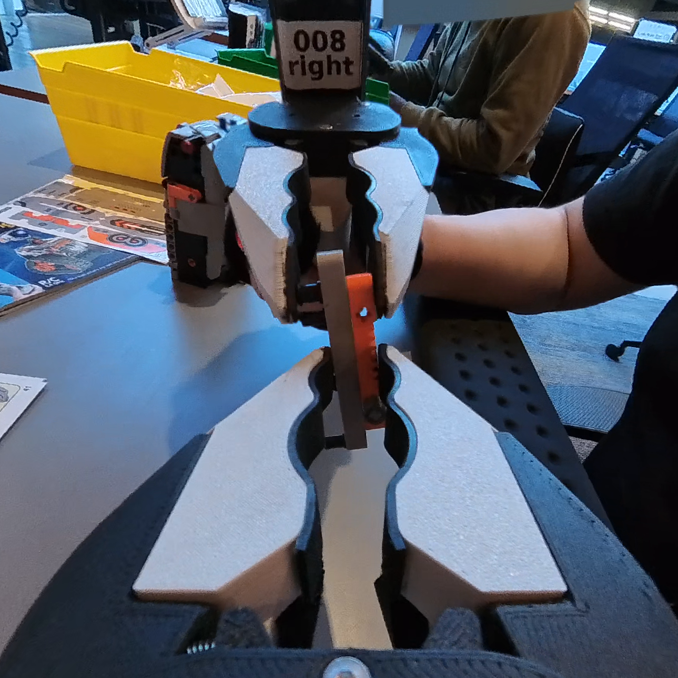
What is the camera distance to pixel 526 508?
7.2 centimetres

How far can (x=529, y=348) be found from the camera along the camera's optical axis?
173.6 cm

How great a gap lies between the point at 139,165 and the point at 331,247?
0.414 metres

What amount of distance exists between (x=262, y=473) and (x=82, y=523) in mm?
160

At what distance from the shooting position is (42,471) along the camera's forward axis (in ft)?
0.690

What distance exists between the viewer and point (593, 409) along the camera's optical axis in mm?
472

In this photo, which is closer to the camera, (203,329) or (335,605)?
(335,605)

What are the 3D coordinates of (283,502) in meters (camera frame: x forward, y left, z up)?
(0.076, 0.010, -0.031)

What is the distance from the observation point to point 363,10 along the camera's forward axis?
20.6 cm

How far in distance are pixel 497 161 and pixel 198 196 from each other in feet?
3.190

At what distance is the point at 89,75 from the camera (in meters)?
0.472

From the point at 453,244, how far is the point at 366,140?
0.159m

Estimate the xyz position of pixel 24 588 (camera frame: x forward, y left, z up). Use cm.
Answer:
(16.6, 12.7, -10.2)

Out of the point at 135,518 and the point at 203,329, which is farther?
the point at 203,329

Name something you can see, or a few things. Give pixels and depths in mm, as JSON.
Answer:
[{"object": "black perforated chair", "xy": [482, 377], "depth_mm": 303}, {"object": "grey table", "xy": [102, 366], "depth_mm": 276}, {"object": "blue booklet", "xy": [9, 262], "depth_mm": 345}, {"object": "yellow bin", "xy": [117, 113], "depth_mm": 492}]

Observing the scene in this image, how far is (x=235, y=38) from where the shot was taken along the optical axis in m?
1.273

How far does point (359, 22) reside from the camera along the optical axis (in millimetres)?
209
